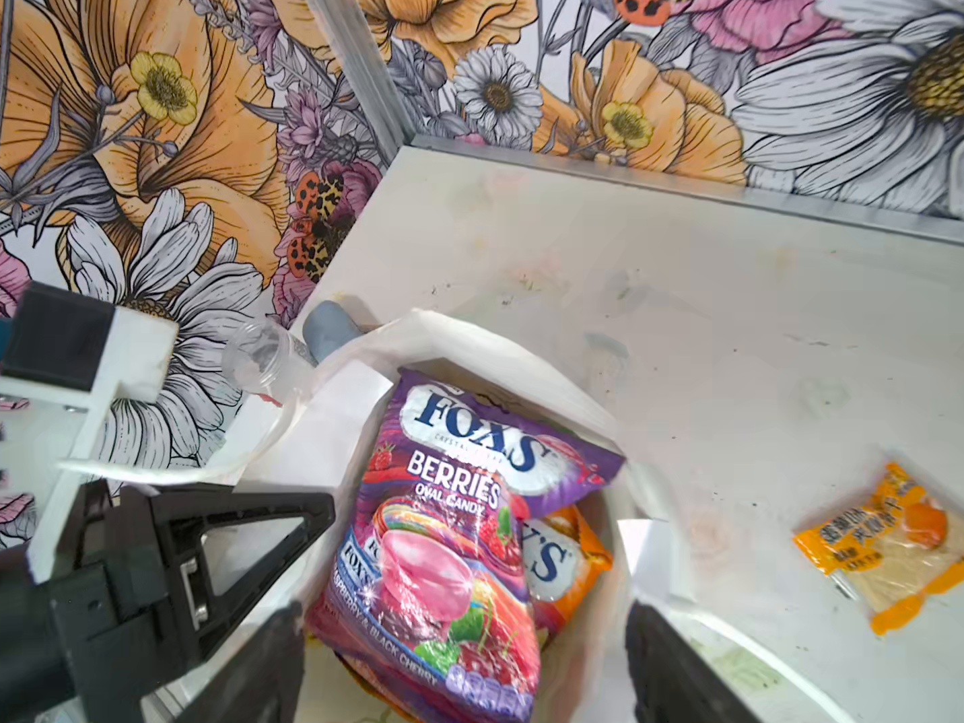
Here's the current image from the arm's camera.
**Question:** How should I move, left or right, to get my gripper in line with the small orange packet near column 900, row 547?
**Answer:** right

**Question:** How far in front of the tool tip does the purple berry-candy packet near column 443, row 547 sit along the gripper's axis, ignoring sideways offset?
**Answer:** 10.1 cm

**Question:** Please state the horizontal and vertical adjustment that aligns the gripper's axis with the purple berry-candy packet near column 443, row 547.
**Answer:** left by 0.7 cm, down by 8.3 cm

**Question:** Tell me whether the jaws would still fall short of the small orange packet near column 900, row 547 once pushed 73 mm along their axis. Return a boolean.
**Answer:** true

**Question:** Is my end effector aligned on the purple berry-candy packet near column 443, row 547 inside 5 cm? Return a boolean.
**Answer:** false

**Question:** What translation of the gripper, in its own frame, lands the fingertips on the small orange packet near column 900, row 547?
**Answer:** right by 31.8 cm, down by 16.2 cm, forward by 17.3 cm

